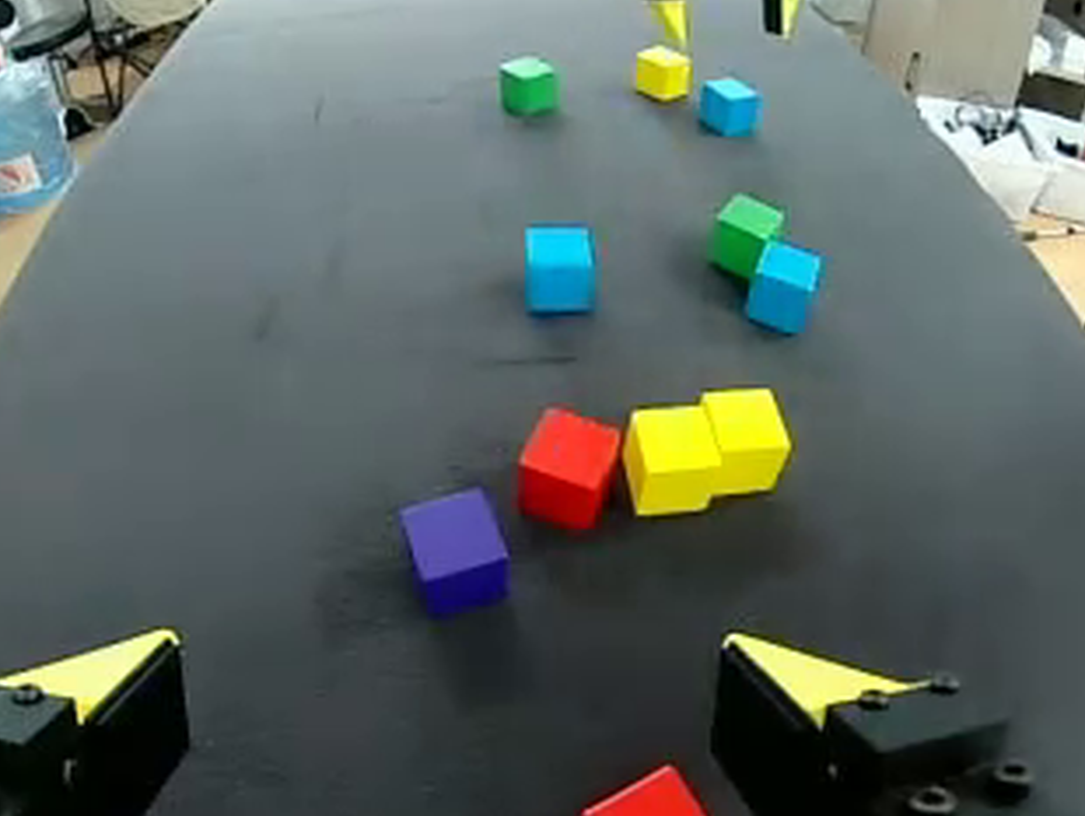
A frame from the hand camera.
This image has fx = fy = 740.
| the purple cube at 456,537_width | 1.2 inches |
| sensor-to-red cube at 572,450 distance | 10.6 inches |
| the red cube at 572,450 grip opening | 1.3 inches |
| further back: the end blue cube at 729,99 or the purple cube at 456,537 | the end blue cube |
